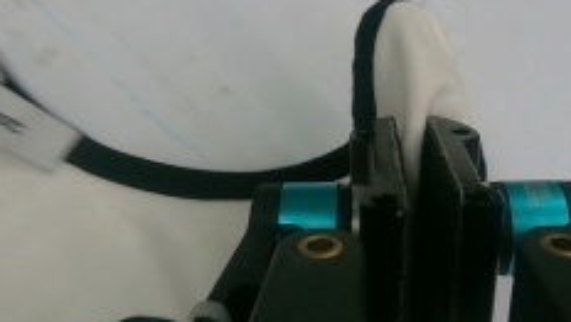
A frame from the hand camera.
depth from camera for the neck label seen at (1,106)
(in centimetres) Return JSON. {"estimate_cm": 16.8}
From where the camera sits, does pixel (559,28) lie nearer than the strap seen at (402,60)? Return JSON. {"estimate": false}
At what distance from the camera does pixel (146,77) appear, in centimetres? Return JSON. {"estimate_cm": 17.2}
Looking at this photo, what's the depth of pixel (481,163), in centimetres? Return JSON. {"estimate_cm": 9.0}
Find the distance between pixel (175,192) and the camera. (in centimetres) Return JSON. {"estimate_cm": 15.4}
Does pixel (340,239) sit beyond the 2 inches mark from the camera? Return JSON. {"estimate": true}
